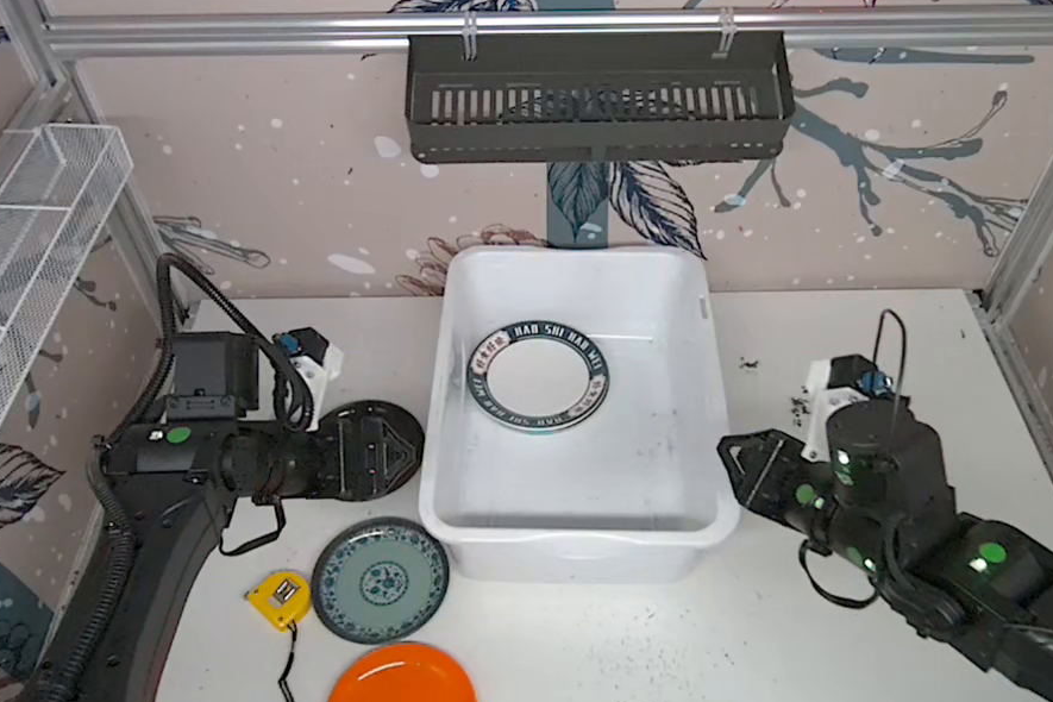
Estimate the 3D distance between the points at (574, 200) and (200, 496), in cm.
73.3
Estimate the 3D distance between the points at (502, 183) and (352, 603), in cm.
55.8
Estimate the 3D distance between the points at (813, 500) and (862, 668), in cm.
34.7
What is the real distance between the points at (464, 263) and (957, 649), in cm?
71.9
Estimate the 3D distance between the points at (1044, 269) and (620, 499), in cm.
68.0
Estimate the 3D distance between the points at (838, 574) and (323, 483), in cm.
57.6
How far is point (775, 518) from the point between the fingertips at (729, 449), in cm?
10.4
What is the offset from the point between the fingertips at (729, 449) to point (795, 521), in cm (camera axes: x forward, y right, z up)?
-9.3, 3.1, -5.0
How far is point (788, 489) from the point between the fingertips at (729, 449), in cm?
11.1
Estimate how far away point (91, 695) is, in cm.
43.6
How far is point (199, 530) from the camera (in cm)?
54.8
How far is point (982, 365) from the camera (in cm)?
117.4
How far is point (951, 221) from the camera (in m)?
1.178
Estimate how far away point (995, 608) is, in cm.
51.5
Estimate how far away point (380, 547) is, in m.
0.986
